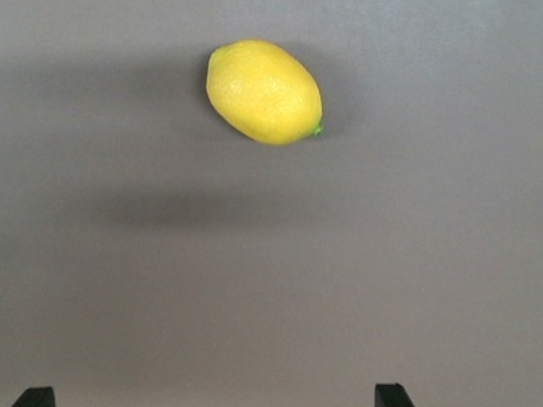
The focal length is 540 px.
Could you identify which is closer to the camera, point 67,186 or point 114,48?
point 114,48

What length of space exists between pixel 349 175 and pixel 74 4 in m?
0.246

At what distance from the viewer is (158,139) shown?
0.424 meters

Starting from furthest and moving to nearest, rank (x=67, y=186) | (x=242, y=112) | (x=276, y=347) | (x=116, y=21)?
1. (x=276, y=347)
2. (x=67, y=186)
3. (x=116, y=21)
4. (x=242, y=112)

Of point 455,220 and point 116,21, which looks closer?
point 116,21

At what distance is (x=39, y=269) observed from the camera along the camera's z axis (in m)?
0.455

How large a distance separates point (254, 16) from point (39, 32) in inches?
6.45

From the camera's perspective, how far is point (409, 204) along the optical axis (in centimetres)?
43.5

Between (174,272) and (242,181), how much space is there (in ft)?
0.322

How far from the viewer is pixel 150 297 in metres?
0.460

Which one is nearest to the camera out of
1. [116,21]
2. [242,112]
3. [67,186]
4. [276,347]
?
[242,112]

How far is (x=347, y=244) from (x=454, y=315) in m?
0.111

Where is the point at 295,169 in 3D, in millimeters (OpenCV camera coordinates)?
(19, -27, 429)

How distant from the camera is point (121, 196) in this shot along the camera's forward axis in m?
0.437

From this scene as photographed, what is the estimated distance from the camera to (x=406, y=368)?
47.5cm

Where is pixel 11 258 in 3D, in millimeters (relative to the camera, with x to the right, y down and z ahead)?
(-221, 46, 453)

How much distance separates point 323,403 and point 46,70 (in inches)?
14.36

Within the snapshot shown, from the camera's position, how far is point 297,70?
0.364m

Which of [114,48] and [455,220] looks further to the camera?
[455,220]

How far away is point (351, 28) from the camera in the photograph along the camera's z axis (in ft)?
1.311

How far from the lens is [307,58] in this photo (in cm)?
40.6

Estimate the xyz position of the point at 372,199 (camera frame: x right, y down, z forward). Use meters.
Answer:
(0.080, -0.004, 0.434)

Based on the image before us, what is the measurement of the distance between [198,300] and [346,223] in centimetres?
14.1
